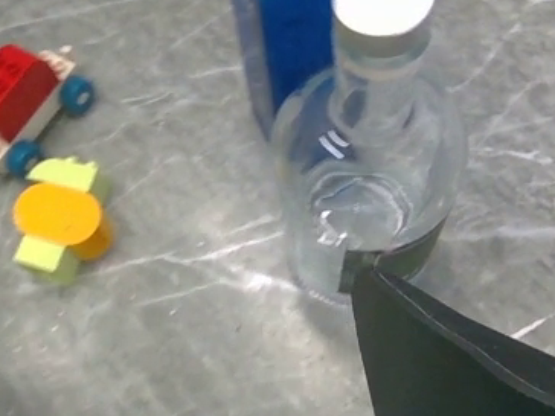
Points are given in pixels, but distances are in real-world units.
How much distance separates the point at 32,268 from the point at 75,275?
0.101 feet

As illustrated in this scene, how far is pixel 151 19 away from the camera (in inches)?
20.80

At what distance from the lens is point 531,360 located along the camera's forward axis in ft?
0.32

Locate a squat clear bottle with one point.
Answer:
[371, 154]

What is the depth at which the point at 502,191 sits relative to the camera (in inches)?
17.80

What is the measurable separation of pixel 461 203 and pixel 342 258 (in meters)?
0.14

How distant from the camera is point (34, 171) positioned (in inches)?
17.42

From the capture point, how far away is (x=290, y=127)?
33.0cm

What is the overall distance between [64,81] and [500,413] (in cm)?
45.4

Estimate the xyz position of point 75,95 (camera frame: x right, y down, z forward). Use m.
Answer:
(-0.152, -0.085, 0.482)

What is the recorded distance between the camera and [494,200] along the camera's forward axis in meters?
0.45

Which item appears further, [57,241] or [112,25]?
[112,25]

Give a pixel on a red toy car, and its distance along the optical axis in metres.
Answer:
(17,93), 0.439 metres

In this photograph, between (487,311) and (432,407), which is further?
(487,311)

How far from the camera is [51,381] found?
0.42 m

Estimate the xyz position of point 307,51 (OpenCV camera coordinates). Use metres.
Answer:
(0.015, -0.084, 0.358)

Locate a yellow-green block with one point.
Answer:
[49, 259]

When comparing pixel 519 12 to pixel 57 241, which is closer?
pixel 57 241

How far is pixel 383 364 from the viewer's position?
13.0cm

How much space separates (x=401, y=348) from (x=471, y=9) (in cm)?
44.3
